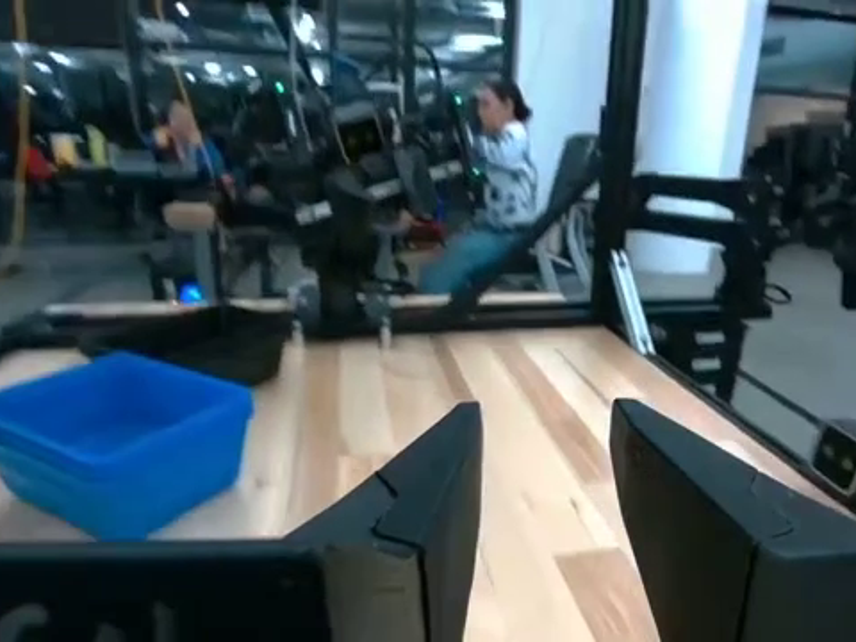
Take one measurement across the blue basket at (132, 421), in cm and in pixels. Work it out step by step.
Real span ≈ 16.7 cm
Edges: (5, 484), (252, 406)
Span in the image = √((252 - 5)² + (484 - 406)²) = 259 px
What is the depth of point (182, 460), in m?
0.370
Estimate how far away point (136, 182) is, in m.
3.804
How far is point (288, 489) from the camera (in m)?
0.425
